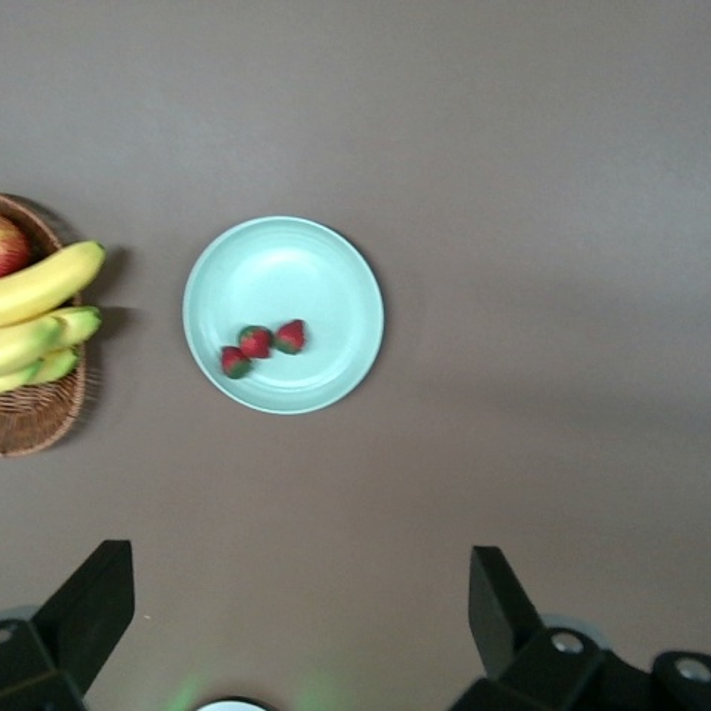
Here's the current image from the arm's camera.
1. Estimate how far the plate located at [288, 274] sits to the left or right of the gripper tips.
left by 4.1 cm
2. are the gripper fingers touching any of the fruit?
no
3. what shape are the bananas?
long and curved
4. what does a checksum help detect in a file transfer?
corrupted data
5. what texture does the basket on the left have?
woven, wicker-like
